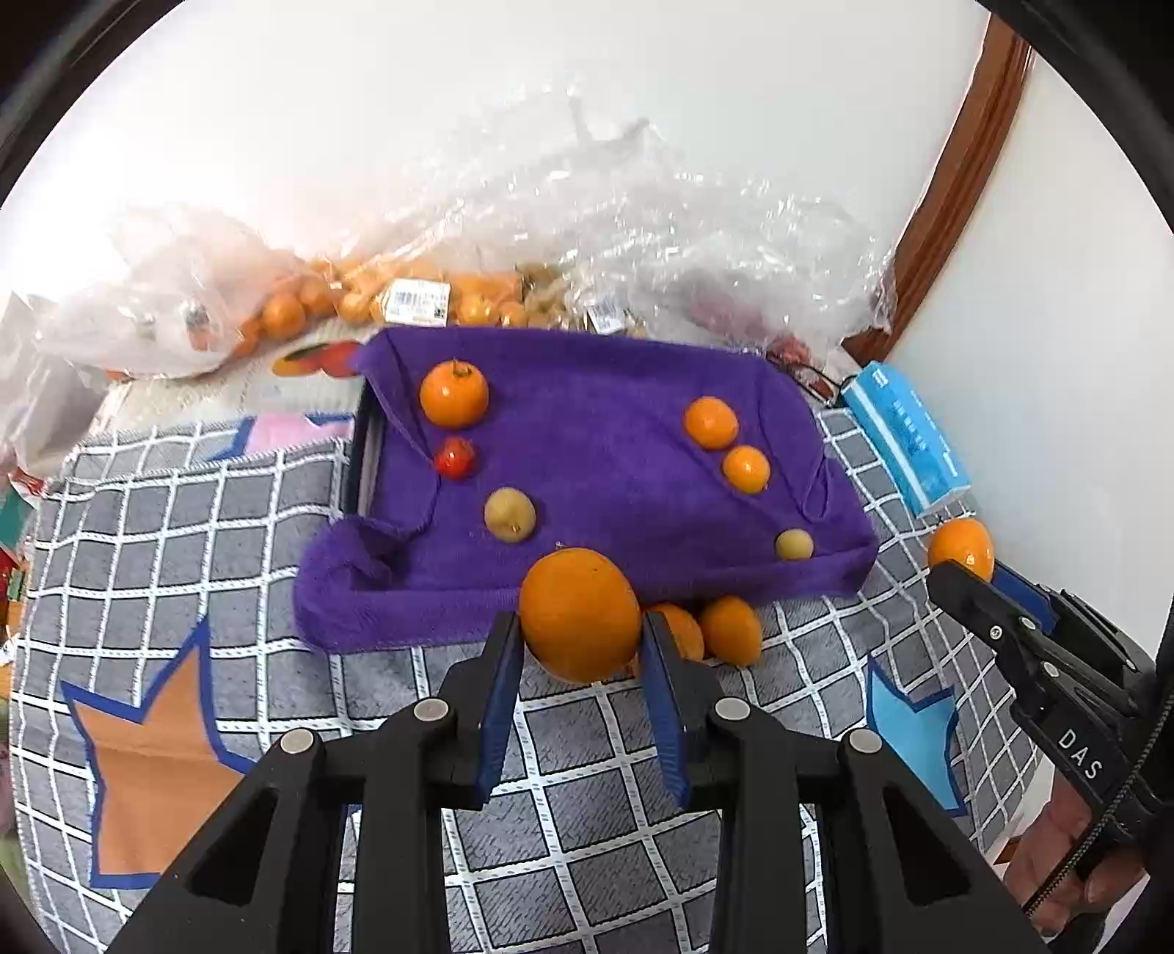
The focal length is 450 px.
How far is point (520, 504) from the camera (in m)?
0.23
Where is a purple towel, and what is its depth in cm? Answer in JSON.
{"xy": [588, 441], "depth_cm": 30.0}
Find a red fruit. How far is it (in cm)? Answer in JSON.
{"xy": [456, 457], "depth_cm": 24.4}
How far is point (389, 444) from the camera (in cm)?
25.4
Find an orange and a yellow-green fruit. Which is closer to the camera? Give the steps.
Orange: at (580, 615), depth ~ 10.8 cm
Yellow-green fruit: at (511, 514), depth ~ 22.7 cm
Compare the depths: 10.8 < 22.7
Closer to the camera: orange
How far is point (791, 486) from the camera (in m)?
0.32
